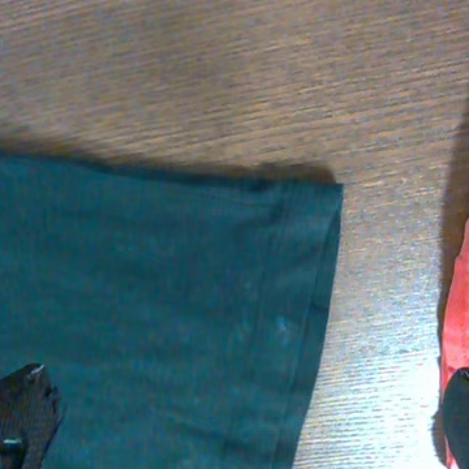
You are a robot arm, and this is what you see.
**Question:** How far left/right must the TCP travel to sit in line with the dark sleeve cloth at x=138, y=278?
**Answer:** 0.055 m to the left.

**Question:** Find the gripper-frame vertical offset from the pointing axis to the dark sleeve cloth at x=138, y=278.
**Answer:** 0.037 m down.

